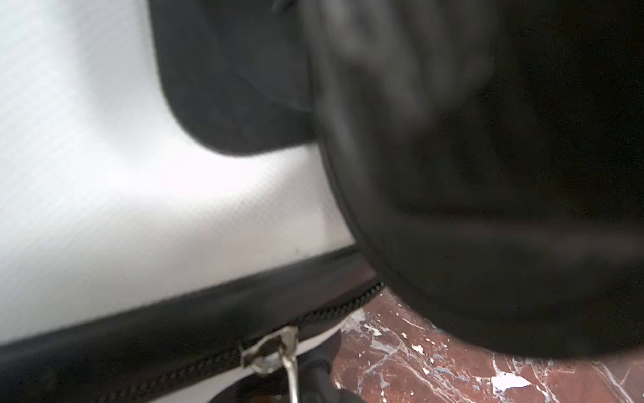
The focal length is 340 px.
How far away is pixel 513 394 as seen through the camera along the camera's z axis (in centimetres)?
22.8

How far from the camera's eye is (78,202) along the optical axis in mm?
51

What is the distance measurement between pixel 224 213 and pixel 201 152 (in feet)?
0.038

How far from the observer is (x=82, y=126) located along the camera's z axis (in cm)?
4.7

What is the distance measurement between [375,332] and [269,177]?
20.4 centimetres

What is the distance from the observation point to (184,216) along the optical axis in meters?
0.060

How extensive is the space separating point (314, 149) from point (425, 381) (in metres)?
0.203

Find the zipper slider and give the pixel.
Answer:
(270, 349)

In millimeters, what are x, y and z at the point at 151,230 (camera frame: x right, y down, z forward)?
(-30, 5, 58)

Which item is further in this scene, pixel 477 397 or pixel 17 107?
pixel 477 397

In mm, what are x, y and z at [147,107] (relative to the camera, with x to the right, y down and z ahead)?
(-27, -13, 51)

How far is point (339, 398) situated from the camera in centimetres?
12.4

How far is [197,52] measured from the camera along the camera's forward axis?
0.052 m

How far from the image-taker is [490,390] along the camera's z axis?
0.743 ft

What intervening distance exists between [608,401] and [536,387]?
5.0 cm

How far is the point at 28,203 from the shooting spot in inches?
1.87

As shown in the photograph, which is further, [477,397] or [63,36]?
[477,397]

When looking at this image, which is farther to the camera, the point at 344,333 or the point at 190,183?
the point at 344,333
